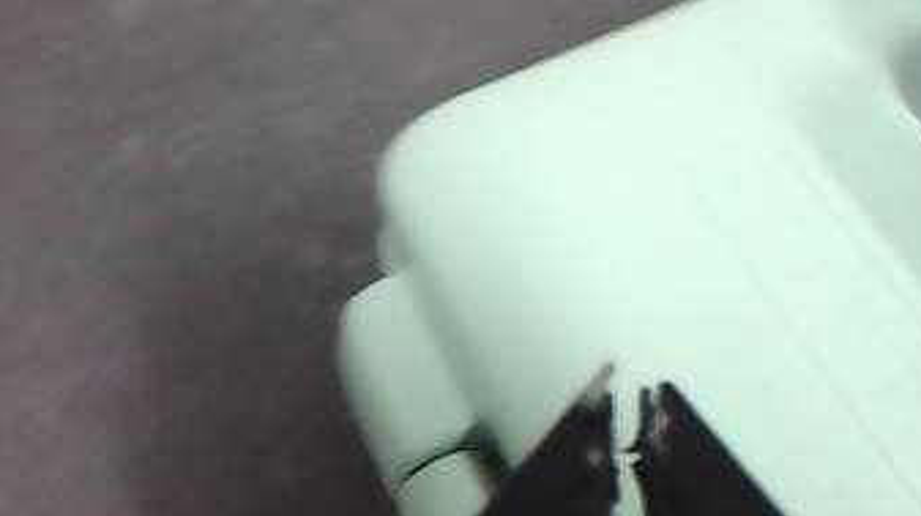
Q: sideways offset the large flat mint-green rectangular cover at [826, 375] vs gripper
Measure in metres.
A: right: 0.045 m
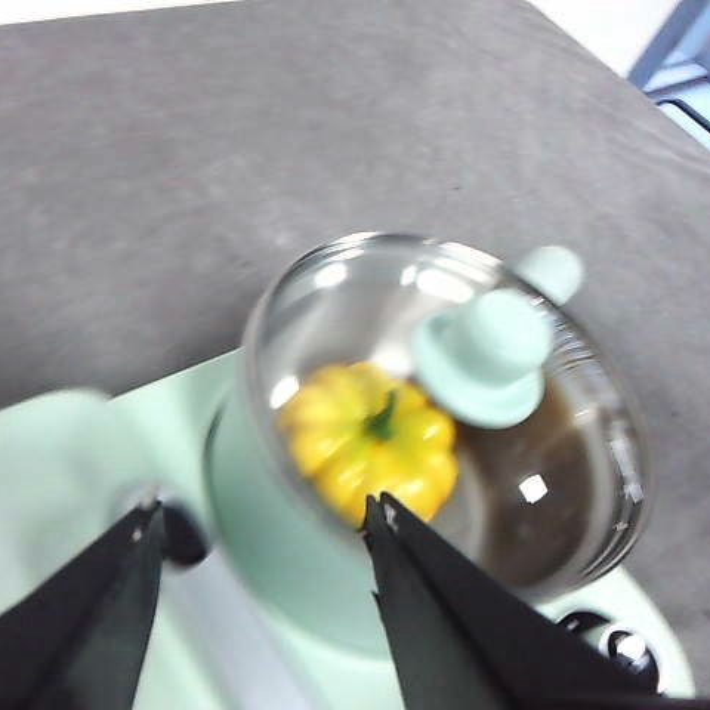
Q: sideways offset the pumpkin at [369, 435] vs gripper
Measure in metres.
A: right: 0.040 m
